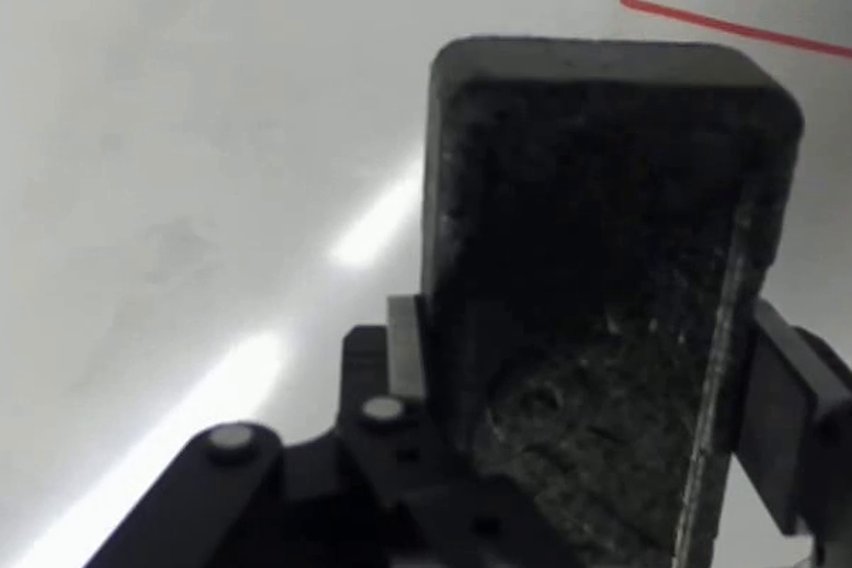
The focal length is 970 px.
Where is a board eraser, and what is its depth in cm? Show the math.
Position in the image: (614, 145)
Edge pixels: (422, 273), (750, 318)
Span in pixels = sqrt((750 - 422)^2 + (318 - 273)^2) = 331 px
Actual span: about 4.9 cm
Distance = focal length * actual span / span in pixels = 970 * 4.9 / 331 = 14.4 cm
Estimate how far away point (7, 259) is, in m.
0.297
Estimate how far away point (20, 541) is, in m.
0.332
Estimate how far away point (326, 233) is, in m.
0.266
